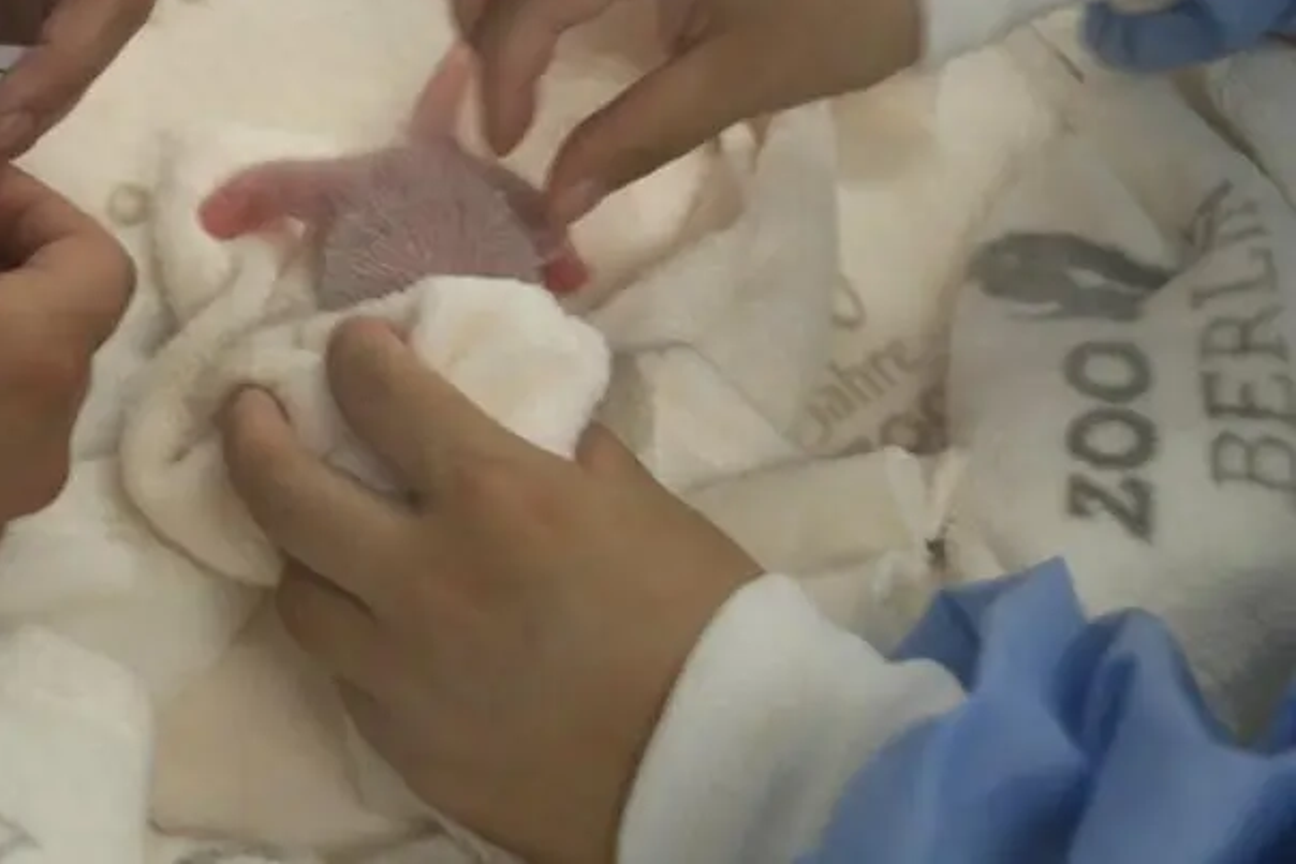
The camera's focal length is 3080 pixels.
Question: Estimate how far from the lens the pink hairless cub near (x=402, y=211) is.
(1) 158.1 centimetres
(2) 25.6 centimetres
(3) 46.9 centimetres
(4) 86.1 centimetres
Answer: (4) 86.1 centimetres

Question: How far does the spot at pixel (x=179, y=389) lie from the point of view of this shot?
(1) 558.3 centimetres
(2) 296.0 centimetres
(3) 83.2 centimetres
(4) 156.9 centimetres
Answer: (3) 83.2 centimetres

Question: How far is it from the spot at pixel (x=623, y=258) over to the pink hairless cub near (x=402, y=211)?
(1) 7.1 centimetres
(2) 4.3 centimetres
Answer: (1) 7.1 centimetres

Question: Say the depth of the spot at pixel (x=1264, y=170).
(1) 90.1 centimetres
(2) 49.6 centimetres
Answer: (1) 90.1 centimetres

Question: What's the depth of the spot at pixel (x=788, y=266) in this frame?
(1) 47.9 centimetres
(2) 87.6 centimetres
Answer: (2) 87.6 centimetres

